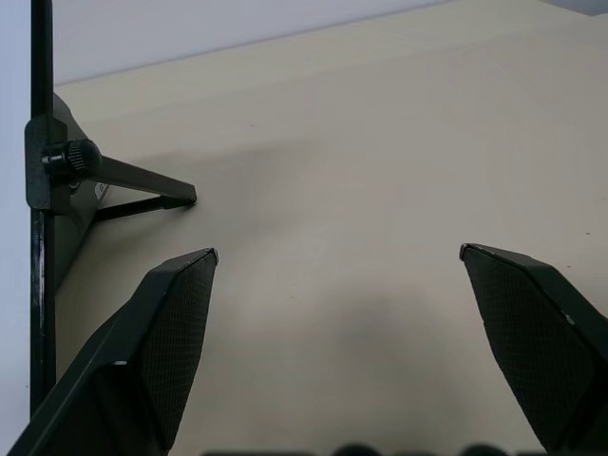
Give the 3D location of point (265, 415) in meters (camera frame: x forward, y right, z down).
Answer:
(0.127, -0.012, 0.064)

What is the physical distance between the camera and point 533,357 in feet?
0.239

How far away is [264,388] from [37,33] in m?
0.153

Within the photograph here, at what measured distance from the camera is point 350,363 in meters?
0.135

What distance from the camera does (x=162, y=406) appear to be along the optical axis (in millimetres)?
67

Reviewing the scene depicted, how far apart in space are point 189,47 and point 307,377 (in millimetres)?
457

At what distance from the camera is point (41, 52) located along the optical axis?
134 mm

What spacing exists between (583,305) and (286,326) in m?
0.106

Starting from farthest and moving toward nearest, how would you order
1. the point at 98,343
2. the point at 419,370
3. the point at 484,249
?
the point at 419,370 → the point at 484,249 → the point at 98,343

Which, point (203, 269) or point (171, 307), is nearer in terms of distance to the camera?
point (171, 307)

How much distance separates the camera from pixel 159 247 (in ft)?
0.685

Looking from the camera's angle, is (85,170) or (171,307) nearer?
(171,307)

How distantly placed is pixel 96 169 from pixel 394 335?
0.119 meters

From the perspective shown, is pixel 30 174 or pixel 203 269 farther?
pixel 30 174

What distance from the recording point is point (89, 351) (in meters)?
0.061

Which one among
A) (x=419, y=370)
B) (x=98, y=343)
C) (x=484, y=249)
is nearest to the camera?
(x=98, y=343)

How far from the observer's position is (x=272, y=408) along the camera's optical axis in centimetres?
12.9

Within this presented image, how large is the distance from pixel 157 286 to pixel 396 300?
0.099 meters

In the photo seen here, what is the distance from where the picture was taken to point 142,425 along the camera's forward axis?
0.066 m

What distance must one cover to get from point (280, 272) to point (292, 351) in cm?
4.3

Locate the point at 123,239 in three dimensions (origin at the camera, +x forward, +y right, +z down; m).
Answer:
(0.220, -0.104, 0.007)

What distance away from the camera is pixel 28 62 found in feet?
0.436

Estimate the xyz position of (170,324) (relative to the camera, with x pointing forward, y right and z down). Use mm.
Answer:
(71, -24, 18)
